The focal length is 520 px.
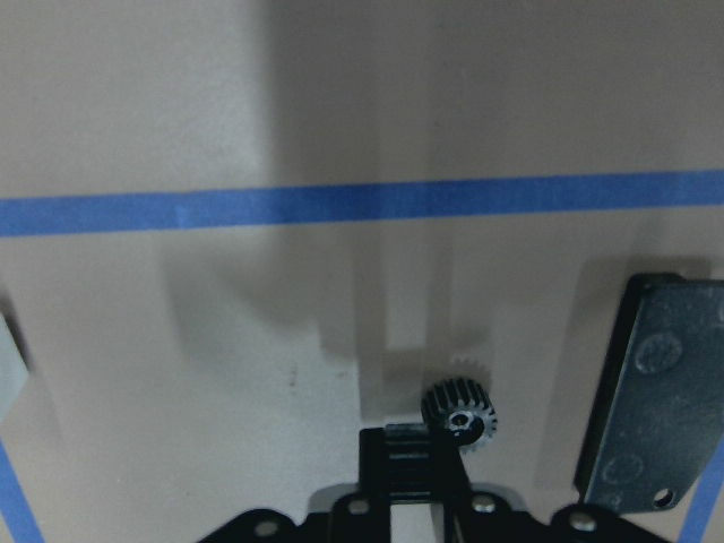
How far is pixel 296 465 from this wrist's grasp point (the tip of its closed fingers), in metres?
0.04

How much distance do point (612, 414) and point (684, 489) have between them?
48 millimetres

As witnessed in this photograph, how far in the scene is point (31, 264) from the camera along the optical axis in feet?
0.45

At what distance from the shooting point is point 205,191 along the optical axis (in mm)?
131

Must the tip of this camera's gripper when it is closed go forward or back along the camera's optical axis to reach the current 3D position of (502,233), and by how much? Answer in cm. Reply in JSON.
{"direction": "back", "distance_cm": 1.8}

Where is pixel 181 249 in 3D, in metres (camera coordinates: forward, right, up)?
(0.137, -0.048, 0.006)

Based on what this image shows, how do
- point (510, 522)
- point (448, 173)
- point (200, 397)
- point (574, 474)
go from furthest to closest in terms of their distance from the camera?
point (574, 474) > point (200, 397) > point (448, 173) > point (510, 522)

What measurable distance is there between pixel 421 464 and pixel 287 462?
0.171 feet

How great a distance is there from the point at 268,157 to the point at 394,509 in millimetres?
130

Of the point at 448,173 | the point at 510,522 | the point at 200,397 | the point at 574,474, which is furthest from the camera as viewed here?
the point at 574,474

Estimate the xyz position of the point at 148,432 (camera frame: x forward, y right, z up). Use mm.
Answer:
(162, -67, -49)

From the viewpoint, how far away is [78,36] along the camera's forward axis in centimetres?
11.4

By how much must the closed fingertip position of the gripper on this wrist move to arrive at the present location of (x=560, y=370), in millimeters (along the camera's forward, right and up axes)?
(3, 49, 27)

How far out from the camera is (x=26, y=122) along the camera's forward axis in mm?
121

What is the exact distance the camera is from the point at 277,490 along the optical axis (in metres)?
0.18

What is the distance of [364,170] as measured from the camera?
0.432ft

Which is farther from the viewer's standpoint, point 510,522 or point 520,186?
point 520,186

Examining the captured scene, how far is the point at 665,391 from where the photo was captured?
0.16 metres

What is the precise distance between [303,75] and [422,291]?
0.07 meters

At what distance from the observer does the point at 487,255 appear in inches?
5.69

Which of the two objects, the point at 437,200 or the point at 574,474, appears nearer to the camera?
the point at 437,200

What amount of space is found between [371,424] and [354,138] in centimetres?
9.1

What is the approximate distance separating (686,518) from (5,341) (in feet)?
0.79

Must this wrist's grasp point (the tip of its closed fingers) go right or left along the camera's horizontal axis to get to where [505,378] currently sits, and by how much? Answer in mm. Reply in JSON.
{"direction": "right", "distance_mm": 31}

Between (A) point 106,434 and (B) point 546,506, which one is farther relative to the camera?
(B) point 546,506

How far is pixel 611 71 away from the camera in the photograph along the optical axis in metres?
0.13

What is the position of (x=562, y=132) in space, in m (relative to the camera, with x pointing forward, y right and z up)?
(0.131, 0.050, 0.035)
